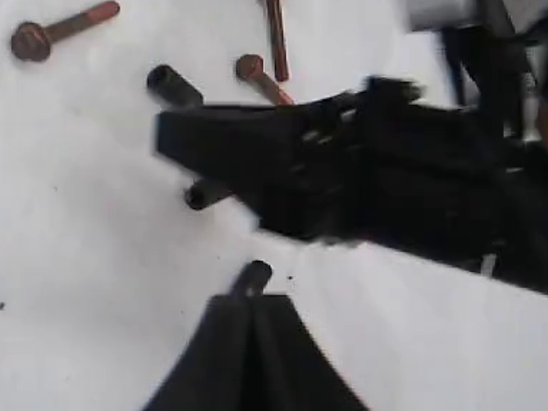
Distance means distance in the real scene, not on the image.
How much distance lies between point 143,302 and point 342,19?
311 mm

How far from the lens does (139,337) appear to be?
38.8 cm

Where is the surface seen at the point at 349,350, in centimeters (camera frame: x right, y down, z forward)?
(6.2, 11.8, 59.7)

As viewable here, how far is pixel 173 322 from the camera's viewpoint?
41.2 cm

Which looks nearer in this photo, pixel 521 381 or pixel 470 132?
pixel 470 132

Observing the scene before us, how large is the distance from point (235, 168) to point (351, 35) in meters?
0.343

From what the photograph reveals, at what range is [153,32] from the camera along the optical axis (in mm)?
394

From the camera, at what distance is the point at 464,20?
26.3 centimetres

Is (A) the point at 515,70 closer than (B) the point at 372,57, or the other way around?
(A) the point at 515,70

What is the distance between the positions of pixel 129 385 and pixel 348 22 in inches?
13.97

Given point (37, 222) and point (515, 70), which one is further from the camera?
point (37, 222)

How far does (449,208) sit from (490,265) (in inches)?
1.01

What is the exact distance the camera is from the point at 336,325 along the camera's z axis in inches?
22.72

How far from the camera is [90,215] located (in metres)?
0.357

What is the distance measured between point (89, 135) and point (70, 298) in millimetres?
82

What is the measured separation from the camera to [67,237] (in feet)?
1.132

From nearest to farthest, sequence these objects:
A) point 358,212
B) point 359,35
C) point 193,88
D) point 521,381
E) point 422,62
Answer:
1. point 358,212
2. point 193,88
3. point 359,35
4. point 422,62
5. point 521,381

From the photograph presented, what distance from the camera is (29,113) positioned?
1.065 feet

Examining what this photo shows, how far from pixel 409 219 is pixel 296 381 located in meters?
0.200

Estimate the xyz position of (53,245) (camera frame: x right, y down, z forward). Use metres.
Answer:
(-0.106, 0.019, 0.338)

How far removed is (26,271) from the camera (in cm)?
32.4

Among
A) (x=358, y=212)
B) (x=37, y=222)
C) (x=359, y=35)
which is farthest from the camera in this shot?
(x=359, y=35)

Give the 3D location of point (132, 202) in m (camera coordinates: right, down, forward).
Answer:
(-0.077, -0.002, 0.381)
